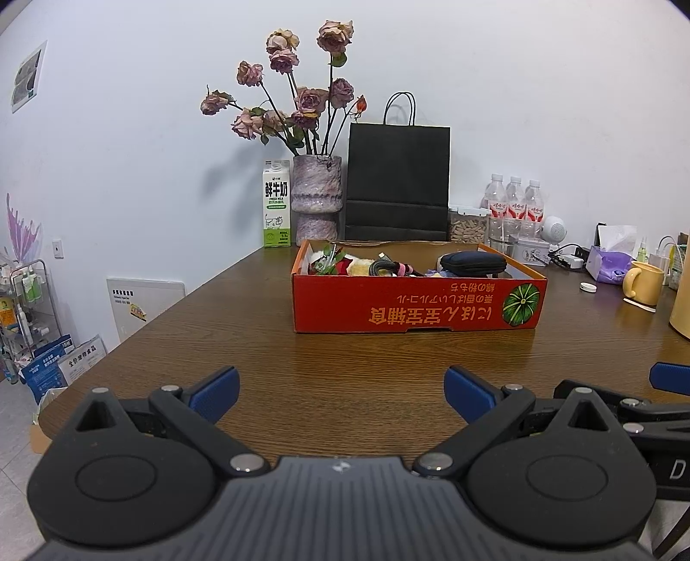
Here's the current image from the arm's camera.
nearer the camera? the red cardboard box located at (414, 304) or the black paper bag located at (397, 181)
red cardboard box
Is point (362, 377) or is the red artificial flower located at (334, 265) the farther one from the camera?
red artificial flower located at (334, 265)
For this image, is the black zip case located at (472, 263) less than 900 millimetres away from the camera? (Y/N)
Y
The brown table located at (345, 363) or the milk carton located at (276, 202): which one is nearer the camera?
brown table
Out of point (181, 323) and point (524, 422), which one is the farther away?
point (181, 323)
Point (101, 406) or point (431, 320): which one is farther away from the camera?
point (431, 320)
